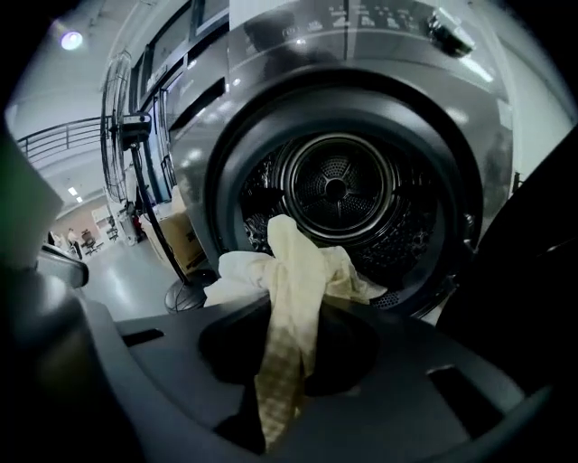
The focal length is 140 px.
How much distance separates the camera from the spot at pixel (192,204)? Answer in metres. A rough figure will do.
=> around 0.24 m
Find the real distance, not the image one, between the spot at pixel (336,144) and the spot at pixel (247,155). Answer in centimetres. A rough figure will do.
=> around 48 cm
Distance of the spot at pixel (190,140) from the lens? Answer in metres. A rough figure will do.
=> around 0.17 m
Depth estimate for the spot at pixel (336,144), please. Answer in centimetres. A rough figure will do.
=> around 50 cm
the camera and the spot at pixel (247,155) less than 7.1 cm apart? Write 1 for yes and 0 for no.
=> 0
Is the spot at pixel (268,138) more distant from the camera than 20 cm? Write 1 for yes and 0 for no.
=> 0
